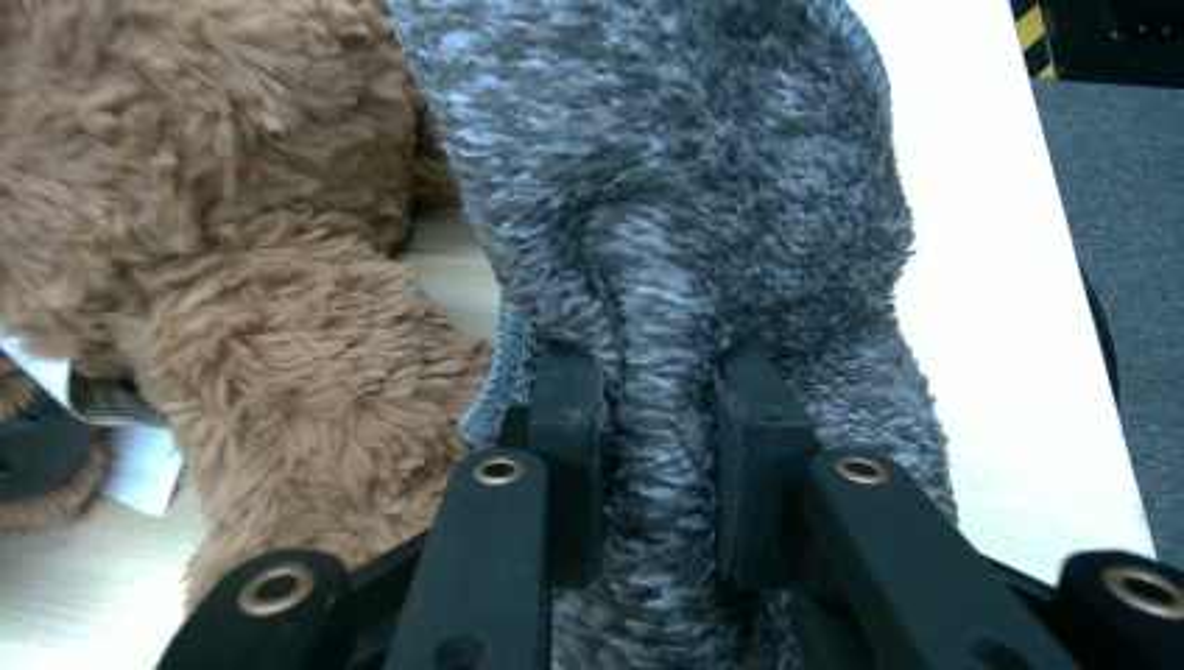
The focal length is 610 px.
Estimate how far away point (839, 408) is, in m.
0.095
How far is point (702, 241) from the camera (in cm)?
8.6
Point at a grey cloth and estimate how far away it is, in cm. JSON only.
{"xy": [668, 129], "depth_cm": 8.0}
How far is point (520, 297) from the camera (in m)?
0.087
